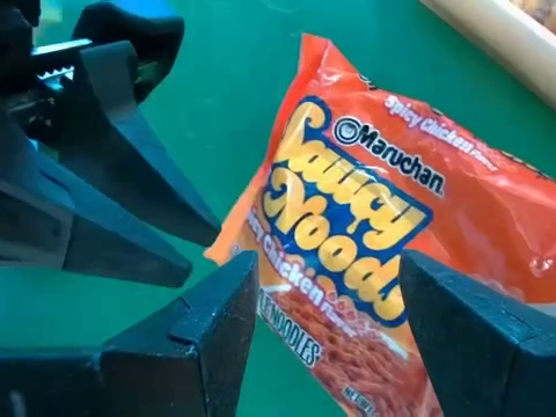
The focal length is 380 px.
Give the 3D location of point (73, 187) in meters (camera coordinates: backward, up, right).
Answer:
(-0.115, 0.006, -0.060)

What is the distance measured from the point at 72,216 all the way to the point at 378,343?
0.11 m

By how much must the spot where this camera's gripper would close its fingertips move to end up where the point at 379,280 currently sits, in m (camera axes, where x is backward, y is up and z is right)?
(-0.023, -0.007, 0.018)

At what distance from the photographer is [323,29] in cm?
21.8

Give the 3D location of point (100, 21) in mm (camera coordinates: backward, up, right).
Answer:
(-168, 81, -77)

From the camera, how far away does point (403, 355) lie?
12.5 cm

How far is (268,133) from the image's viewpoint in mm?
230

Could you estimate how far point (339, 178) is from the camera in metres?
0.14

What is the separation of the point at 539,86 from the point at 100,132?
17.1cm

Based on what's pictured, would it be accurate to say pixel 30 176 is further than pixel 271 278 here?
No

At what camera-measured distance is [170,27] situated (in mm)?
179

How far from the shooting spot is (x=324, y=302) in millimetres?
141

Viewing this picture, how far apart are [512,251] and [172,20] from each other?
174mm

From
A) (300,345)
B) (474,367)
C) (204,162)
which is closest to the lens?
(474,367)

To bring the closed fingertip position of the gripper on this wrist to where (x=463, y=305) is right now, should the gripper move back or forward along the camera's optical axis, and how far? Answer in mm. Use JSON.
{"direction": "back", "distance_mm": 38}

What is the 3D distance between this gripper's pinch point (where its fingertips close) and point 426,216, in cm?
4.2

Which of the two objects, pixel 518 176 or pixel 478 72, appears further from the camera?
pixel 478 72

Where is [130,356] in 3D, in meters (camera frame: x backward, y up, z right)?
(-0.044, -0.017, -0.017)

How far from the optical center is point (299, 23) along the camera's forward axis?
22.9cm

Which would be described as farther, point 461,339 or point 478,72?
point 478,72

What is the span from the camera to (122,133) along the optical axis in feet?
0.45

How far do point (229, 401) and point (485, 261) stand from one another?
0.284ft

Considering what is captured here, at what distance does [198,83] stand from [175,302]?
0.23 meters

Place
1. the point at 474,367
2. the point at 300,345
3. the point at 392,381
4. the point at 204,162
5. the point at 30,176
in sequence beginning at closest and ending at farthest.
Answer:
the point at 474,367, the point at 30,176, the point at 392,381, the point at 300,345, the point at 204,162

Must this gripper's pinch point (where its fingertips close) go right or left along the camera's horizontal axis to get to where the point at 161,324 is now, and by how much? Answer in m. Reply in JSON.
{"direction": "left", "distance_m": 0.038}

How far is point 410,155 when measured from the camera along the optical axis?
0.432 ft
